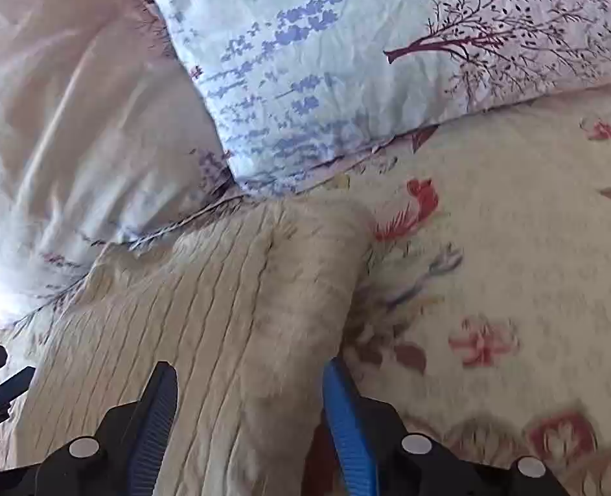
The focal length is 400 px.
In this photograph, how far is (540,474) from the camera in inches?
2.58

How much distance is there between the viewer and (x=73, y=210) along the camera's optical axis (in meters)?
0.325

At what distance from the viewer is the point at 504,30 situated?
162mm

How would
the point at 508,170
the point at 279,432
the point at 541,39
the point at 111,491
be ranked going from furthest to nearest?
the point at 508,170, the point at 541,39, the point at 279,432, the point at 111,491

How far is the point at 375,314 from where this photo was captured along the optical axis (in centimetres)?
19.2

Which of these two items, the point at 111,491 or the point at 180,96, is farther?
the point at 180,96

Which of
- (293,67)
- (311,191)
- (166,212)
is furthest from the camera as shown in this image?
(166,212)

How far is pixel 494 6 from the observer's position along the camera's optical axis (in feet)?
0.516

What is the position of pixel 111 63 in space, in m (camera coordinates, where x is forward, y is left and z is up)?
(0.264, 0.148, 0.149)

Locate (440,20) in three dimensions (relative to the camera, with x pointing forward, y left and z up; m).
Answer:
(0.172, -0.072, 0.116)

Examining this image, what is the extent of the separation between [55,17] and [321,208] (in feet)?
0.847

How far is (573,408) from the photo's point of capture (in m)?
0.113

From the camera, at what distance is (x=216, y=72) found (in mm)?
242

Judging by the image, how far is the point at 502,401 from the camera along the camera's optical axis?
0.132 m

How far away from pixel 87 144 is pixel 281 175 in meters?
0.168

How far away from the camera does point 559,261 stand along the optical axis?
5.92 inches

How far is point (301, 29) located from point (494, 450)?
0.732 feet

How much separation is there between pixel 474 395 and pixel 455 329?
0.032m

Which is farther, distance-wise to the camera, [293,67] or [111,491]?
[293,67]

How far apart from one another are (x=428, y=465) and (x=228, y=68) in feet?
0.796

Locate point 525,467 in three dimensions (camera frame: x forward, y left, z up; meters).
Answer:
(0.068, -0.050, -0.046)

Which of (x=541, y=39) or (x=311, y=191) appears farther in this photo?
(x=311, y=191)

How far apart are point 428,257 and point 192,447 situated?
5.50 inches
